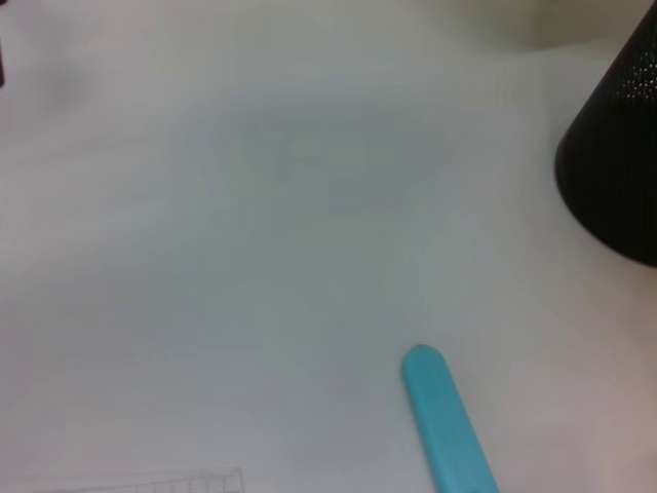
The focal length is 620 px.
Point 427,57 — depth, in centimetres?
It's 28.1 cm away.
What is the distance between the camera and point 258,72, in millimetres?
Somewhere near 267 mm.
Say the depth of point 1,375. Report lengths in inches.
About 7.7 in from the camera.
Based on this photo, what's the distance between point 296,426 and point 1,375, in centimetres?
Estimated: 9.3 cm.
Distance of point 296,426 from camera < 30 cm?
Yes
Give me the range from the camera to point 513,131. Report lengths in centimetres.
It's 26.5 cm away.
